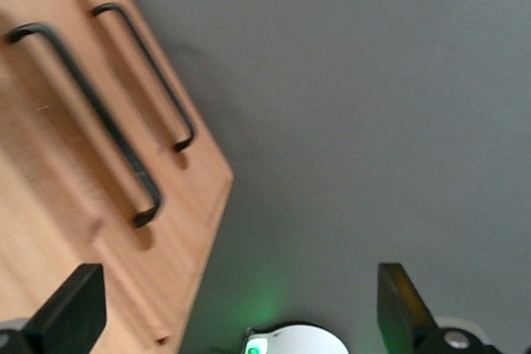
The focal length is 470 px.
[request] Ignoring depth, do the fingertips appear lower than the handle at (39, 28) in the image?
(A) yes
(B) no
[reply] A
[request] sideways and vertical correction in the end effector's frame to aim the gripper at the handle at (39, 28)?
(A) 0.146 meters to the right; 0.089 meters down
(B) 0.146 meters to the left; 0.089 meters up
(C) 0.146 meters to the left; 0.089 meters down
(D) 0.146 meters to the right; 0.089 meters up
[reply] B
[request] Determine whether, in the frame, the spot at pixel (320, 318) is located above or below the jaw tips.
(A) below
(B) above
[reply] A
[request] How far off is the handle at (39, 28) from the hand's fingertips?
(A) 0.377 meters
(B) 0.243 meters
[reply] B
